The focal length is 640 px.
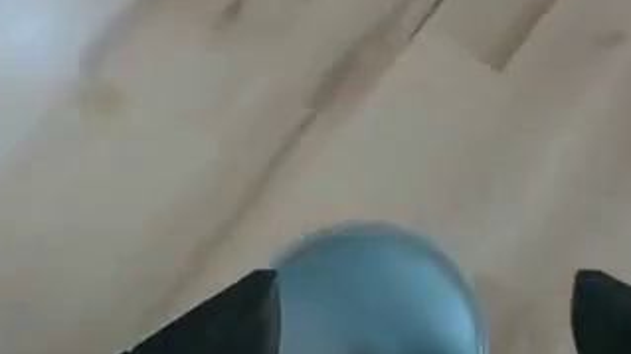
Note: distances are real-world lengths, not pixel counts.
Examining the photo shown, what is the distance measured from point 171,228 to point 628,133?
21.0 centimetres

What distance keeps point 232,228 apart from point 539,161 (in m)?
0.140

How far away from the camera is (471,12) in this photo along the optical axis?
1.002ft

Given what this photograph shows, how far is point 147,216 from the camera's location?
30.2 centimetres

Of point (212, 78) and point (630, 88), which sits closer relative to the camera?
point (630, 88)

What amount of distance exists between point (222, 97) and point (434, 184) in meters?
0.110

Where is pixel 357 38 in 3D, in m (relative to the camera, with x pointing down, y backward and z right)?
(-0.067, -0.312, 0.021)

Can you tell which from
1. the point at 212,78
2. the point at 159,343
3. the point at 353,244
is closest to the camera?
the point at 159,343

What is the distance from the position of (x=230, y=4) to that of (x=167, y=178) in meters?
0.095

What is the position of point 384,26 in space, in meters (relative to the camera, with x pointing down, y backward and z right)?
(-0.073, -0.311, 0.034)

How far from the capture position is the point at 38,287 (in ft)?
0.985

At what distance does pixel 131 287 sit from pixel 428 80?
0.165 meters

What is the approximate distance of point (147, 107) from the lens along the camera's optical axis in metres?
0.319

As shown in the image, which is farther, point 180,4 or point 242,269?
point 180,4

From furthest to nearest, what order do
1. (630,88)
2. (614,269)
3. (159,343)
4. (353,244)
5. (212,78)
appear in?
(212,78) → (630,88) → (614,269) → (353,244) → (159,343)

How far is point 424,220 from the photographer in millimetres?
278

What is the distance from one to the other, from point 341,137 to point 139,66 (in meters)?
0.110

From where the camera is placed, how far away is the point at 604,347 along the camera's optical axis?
0.089m

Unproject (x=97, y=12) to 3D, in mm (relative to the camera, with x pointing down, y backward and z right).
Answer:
(-85, -341, -111)

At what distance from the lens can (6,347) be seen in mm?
294

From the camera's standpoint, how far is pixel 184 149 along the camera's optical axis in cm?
30.9

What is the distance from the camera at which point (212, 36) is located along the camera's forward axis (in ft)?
1.067

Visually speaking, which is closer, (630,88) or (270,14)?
(630,88)
